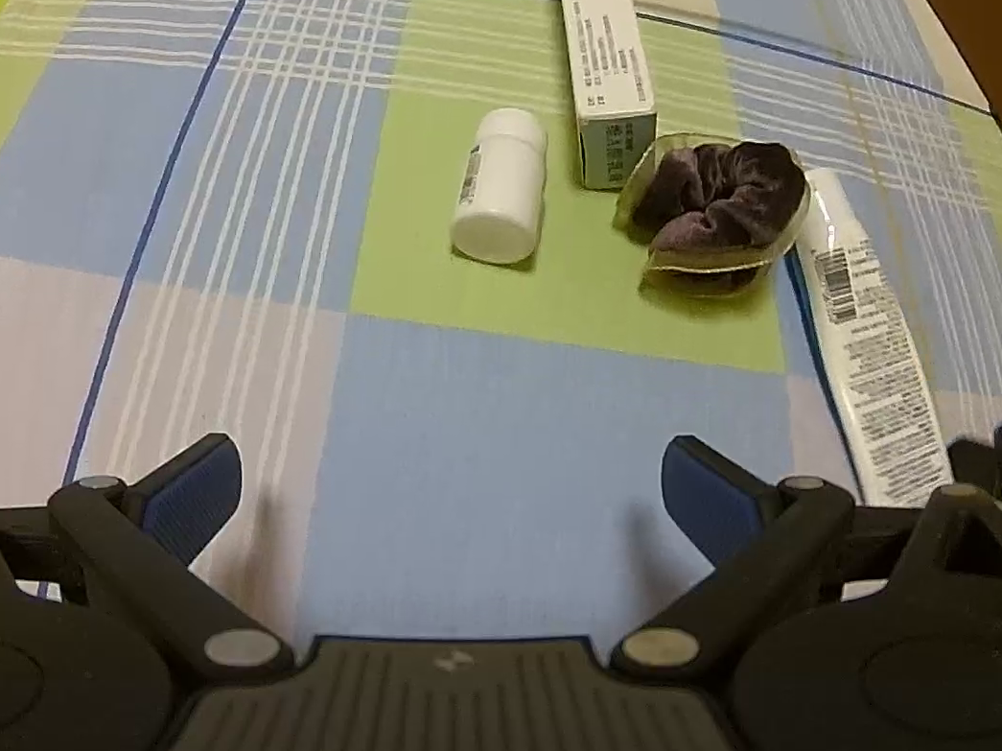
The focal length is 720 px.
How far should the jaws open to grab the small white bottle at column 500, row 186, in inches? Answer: About 1.0 inches, judging by the image.
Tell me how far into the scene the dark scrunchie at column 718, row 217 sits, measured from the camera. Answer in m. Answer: The depth is 0.205 meters.
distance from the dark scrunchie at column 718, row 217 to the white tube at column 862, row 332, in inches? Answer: My estimate is 2.9 inches.
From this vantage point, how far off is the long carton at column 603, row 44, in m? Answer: 0.236 meters.
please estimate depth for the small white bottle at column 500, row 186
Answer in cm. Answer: Around 21.7 centimeters.
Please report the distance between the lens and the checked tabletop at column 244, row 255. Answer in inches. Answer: That's 8.8 inches.
